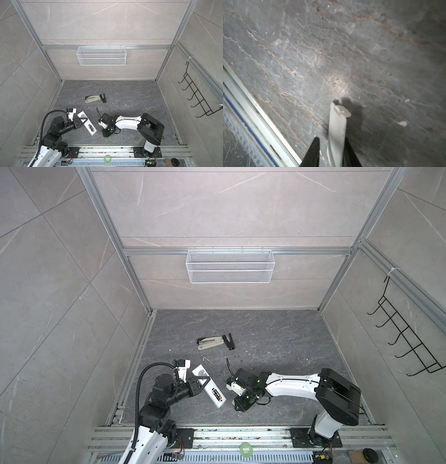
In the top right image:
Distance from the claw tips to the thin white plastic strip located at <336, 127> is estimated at 20 mm.
